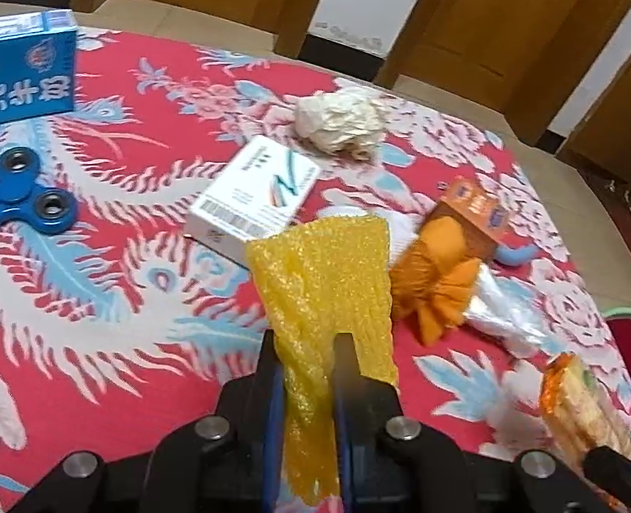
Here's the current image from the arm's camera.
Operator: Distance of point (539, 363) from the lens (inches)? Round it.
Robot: Approx. 11 in.
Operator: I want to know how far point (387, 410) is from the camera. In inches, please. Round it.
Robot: Approx. 3 in.
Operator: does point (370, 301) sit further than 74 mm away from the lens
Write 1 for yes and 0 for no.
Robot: 1
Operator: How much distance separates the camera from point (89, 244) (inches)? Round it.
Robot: Approx. 8 in.
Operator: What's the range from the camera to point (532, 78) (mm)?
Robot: Approx. 1981 mm.
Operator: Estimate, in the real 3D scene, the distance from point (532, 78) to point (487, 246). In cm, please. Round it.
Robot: Approx. 222 cm.
